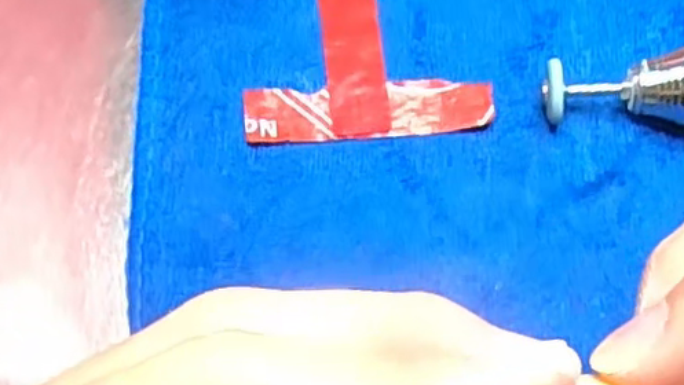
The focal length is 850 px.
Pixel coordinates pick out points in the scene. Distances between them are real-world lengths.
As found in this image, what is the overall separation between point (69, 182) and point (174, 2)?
0.050 meters

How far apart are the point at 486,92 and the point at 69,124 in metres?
0.100

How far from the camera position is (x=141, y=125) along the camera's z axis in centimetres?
21.1

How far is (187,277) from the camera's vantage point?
0.196 meters

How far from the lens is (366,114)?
0.679ft

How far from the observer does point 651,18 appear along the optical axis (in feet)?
0.705

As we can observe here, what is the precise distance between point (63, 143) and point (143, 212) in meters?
0.028

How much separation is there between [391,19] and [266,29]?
0.102 feet

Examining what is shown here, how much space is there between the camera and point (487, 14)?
0.217 meters

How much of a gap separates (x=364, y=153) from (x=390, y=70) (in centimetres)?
2.2

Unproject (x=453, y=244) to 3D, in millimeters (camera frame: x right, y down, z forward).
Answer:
(26, 12, 195)

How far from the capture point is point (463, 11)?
0.218 metres

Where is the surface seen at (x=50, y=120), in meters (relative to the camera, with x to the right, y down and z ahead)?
(-0.069, -0.016, 0.215)

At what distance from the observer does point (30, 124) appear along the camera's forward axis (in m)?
0.215

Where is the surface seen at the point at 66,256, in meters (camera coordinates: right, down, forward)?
(-0.063, 0.015, 0.204)

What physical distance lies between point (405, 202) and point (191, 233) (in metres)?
0.050

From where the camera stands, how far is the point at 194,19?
0.216m

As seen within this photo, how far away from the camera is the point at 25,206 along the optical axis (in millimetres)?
208
